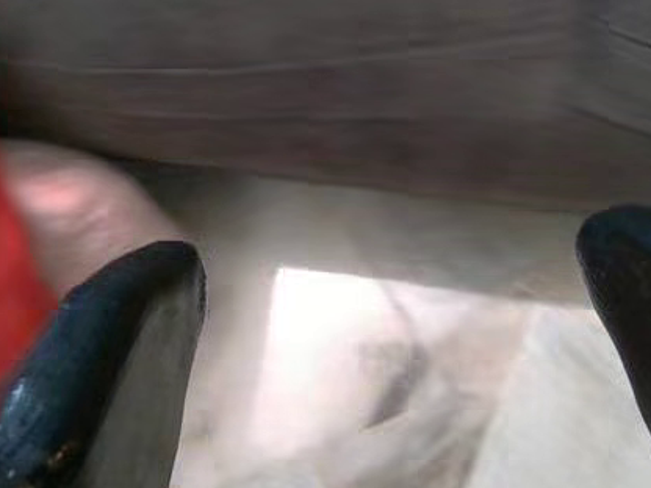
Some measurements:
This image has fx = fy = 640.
- Out of the surface at (152,38) and the surface at (252,452), which one is the farther away?
- the surface at (252,452)
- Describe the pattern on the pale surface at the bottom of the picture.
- Marbled, with grey-brown veins
- What's the depth of the surface at (291,427) in this frame?
- 65.2 cm
- Looking at this photo, would you say the surface at (584,441) is nearer to the camera than the surface at (52,199)?
- no
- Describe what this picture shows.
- Two dark gripper fingers reach over a pale marbled floor with a bright patch of light, with a grey-brown surface behind and something blurry and red at the left edge.
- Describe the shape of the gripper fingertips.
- They are elongated and taper to rounded tips.
- What's the depth to the pale marbled floor at (402,377)?
- 64.9 cm
